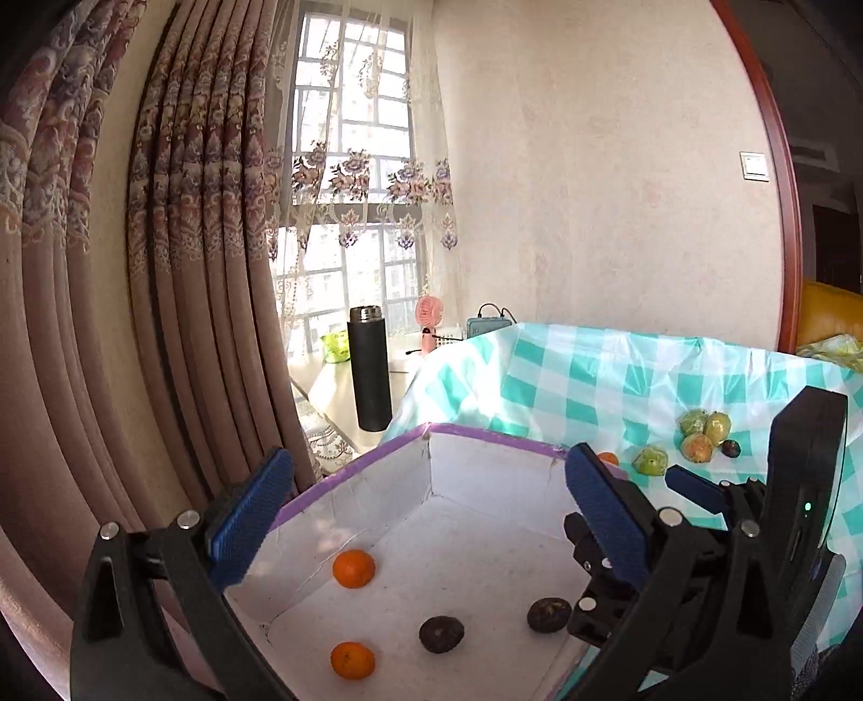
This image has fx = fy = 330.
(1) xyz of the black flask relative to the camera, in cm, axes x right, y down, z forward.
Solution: (-10.2, -4.3, 53.0)
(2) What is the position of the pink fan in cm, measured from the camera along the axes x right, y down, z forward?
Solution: (-0.1, -12.9, 92.3)
